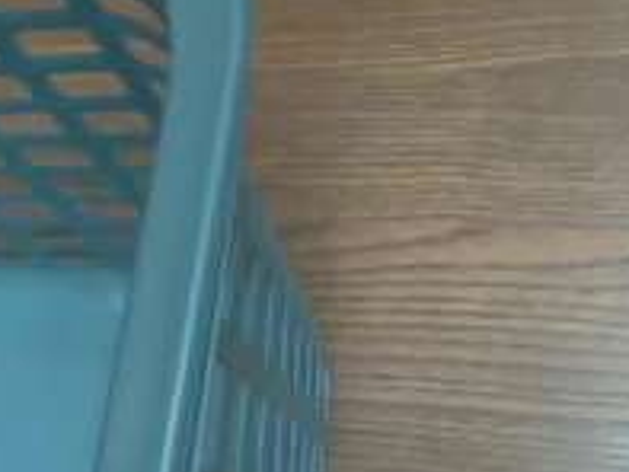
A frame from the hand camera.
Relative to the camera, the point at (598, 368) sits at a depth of 440 millimeters.
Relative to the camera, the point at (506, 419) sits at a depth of 442 millimeters.
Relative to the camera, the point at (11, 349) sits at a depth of 490 millimeters.
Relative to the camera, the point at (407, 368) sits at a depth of 461 millimeters.
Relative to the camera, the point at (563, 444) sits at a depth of 433 millimeters.
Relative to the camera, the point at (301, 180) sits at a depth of 504 millimeters.
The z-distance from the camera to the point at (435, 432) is 448 millimeters.
